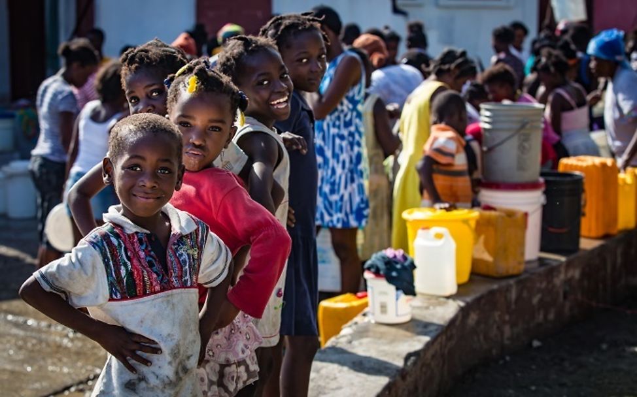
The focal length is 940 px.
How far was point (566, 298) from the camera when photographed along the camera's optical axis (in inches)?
252

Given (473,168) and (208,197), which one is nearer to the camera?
(208,197)

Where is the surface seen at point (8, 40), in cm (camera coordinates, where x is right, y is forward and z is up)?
(-435, 1321, 223)

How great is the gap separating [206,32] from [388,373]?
32.3 feet

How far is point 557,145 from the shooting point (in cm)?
787

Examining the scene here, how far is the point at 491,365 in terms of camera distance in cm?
545

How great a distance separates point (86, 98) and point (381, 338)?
3540mm

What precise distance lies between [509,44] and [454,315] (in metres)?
6.65

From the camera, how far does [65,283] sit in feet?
7.70

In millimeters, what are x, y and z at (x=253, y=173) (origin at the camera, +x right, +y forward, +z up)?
(-210, 3043, 81)

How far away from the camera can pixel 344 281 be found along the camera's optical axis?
19.0 ft

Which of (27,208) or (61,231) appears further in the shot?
(27,208)

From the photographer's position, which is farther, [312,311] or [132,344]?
[312,311]

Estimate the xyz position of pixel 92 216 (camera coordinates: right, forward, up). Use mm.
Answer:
(-753, 3137, -60)

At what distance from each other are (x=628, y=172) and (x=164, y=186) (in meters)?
5.75

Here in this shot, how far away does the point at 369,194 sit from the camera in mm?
6648

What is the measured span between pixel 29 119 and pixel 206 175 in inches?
364

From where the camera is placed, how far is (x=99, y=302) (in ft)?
7.87

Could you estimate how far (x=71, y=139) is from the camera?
6961 millimetres

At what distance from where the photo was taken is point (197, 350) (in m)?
2.60

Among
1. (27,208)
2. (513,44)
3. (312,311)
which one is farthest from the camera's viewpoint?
(513,44)

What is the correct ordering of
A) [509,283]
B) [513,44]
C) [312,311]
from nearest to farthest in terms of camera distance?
[312,311] < [509,283] < [513,44]

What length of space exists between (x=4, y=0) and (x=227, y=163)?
11064 millimetres
